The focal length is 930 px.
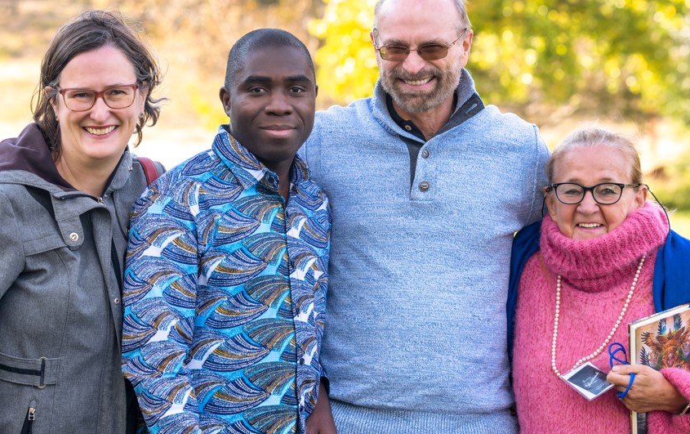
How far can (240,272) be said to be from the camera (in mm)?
2905

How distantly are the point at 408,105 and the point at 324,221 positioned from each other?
22.2 inches

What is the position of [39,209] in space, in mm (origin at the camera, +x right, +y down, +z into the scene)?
(-910, -22, 2774)

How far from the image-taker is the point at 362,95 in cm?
956

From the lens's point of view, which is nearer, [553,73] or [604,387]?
[604,387]

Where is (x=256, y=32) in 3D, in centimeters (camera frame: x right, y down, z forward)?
(-29, -60, 303)

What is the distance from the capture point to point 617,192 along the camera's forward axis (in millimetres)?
3158

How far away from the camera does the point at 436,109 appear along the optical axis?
3.52m

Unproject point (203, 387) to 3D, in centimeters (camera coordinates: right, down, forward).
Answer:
(-43, 52, 285)

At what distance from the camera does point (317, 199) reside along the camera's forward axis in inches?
127

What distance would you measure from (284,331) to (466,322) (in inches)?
27.7

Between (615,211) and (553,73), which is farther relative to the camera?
(553,73)

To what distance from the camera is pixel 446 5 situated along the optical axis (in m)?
3.48

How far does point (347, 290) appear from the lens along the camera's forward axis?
3.34 meters

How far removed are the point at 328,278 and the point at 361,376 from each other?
0.38 meters

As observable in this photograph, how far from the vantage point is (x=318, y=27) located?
1041 cm

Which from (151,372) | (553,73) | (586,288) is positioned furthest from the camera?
(553,73)

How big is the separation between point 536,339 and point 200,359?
118 centimetres

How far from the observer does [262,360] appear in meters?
2.90

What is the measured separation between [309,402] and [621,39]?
38.3ft

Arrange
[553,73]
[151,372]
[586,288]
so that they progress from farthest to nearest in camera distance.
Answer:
[553,73] > [586,288] > [151,372]

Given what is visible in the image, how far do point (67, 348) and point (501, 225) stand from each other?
5.16 ft

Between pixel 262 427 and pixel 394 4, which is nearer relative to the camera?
pixel 262 427
